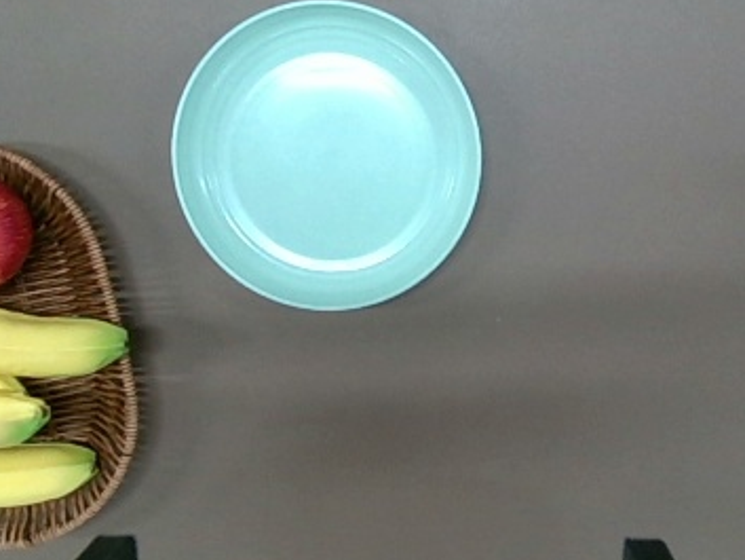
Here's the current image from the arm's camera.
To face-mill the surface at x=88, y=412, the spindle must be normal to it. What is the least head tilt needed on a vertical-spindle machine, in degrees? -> 14
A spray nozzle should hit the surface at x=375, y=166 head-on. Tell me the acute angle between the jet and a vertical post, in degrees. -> 1
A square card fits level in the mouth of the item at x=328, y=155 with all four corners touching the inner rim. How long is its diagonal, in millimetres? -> 186
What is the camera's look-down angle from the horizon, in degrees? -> 79
